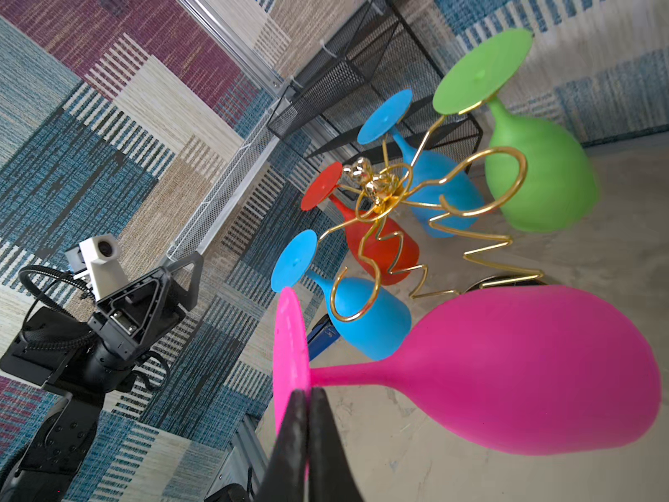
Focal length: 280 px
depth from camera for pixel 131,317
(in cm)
~28.8 centimetres.
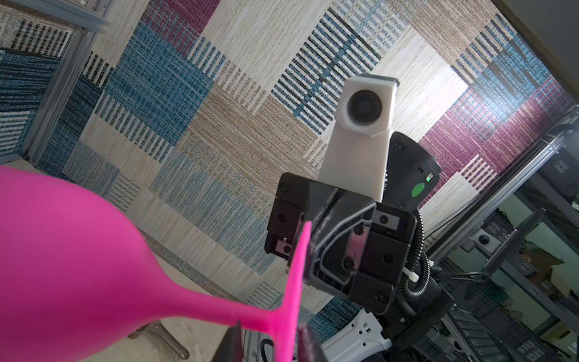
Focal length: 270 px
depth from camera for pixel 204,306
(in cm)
~10.7 centimetres.
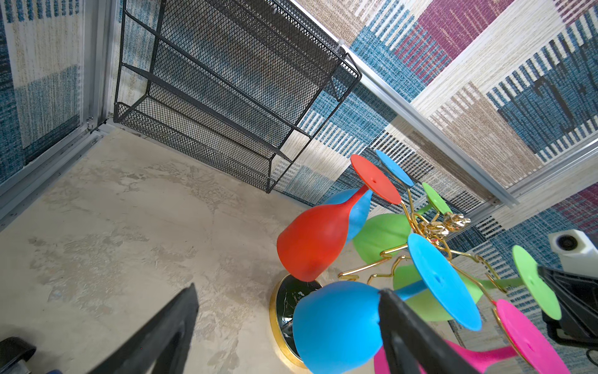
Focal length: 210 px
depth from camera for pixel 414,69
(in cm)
~47.7 centimetres.
